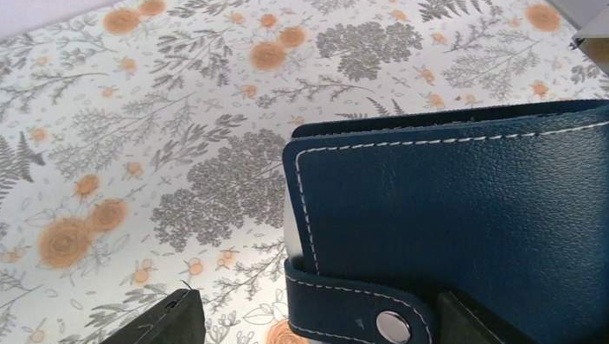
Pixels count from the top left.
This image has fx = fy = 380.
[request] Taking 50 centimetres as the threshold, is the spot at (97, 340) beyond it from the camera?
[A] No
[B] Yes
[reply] A
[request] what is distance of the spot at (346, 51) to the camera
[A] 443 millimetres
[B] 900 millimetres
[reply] A
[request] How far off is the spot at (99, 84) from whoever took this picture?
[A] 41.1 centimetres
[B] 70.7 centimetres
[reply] A
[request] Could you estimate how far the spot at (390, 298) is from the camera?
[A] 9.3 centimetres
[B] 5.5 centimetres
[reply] A
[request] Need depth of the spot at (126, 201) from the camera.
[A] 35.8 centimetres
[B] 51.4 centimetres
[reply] A
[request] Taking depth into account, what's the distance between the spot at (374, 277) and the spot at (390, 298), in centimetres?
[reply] 0.7 centimetres.
